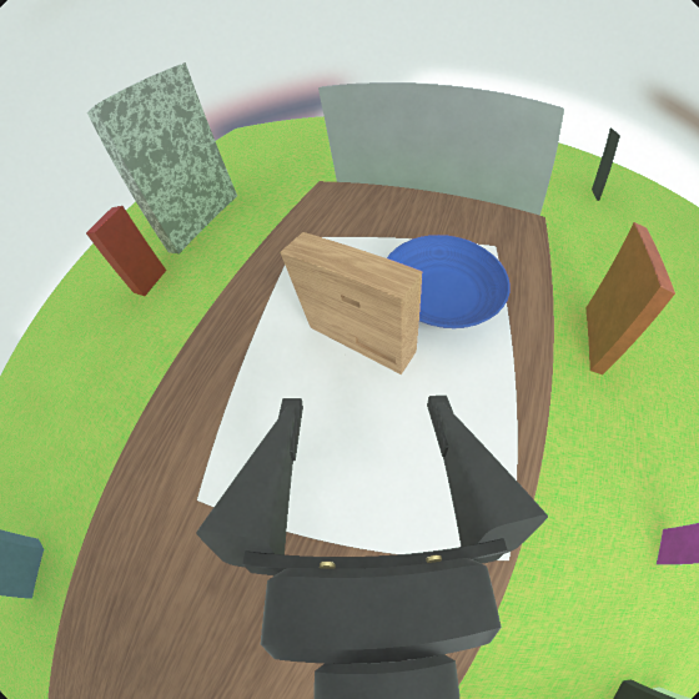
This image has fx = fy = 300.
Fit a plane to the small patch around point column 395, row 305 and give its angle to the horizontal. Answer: 90 deg
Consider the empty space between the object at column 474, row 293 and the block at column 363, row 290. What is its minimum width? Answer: 1.9 centimetres
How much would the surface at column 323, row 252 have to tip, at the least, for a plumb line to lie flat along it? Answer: 90 deg
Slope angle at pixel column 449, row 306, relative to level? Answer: 0 deg
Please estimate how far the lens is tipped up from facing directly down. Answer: 33 deg
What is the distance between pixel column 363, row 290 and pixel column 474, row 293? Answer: 21.4 centimetres
